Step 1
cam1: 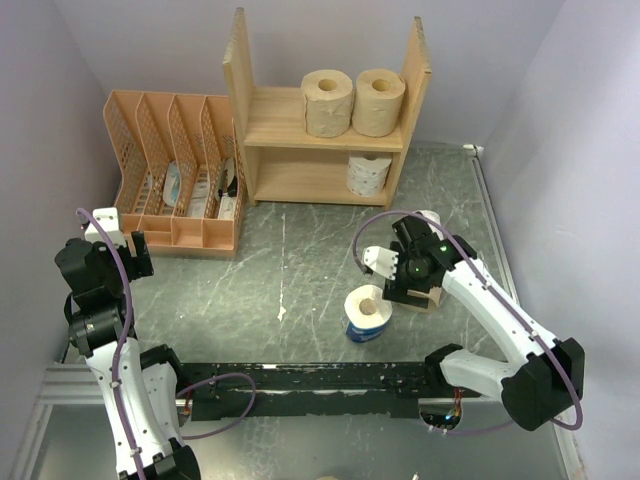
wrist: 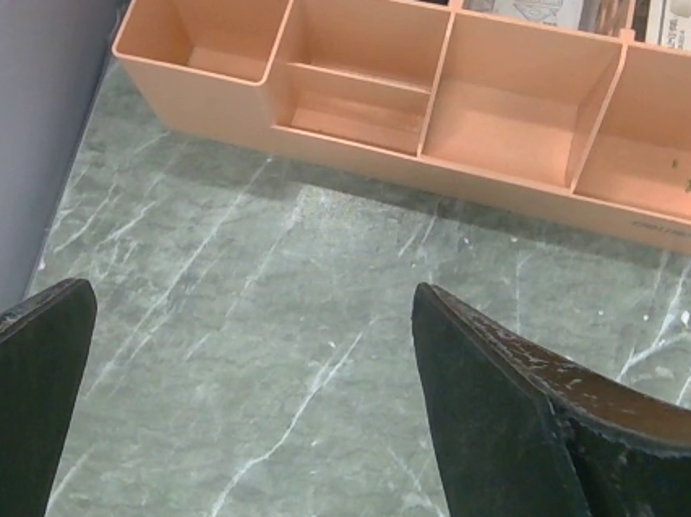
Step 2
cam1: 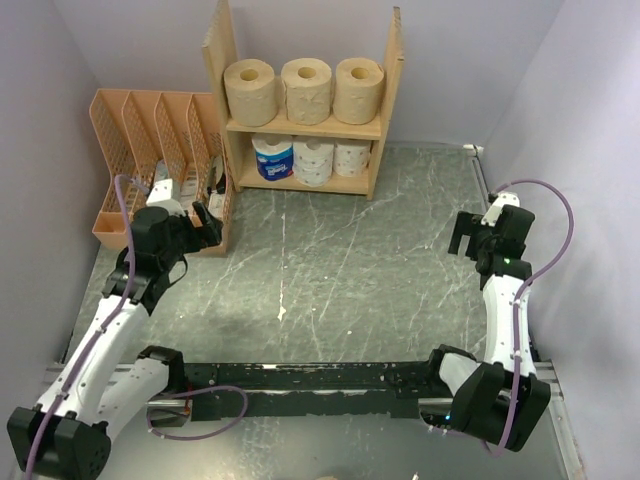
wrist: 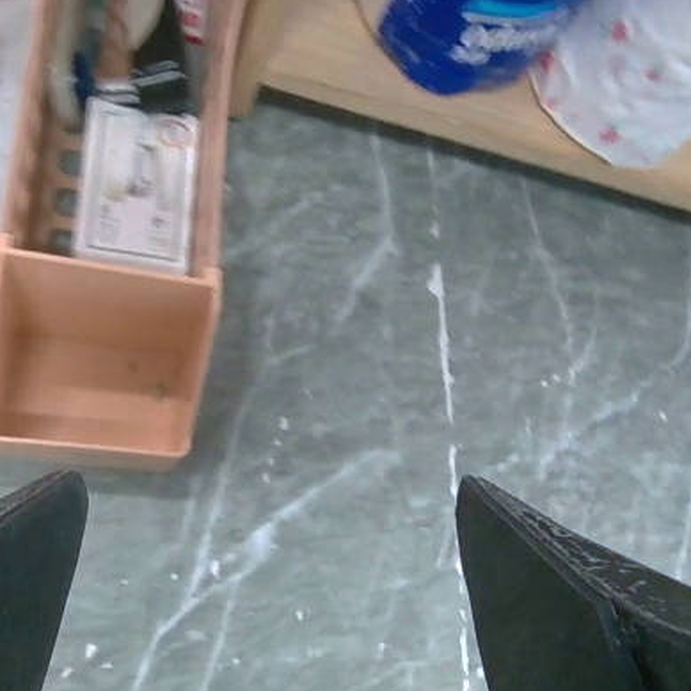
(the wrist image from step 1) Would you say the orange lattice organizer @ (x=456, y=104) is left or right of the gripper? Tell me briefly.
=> That's right.
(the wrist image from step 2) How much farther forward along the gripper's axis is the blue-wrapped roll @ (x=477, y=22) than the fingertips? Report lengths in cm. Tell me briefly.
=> It's 26 cm.
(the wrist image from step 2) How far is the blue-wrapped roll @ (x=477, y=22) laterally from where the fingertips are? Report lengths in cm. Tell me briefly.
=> For the blue-wrapped roll @ (x=477, y=22): 8 cm to the right.
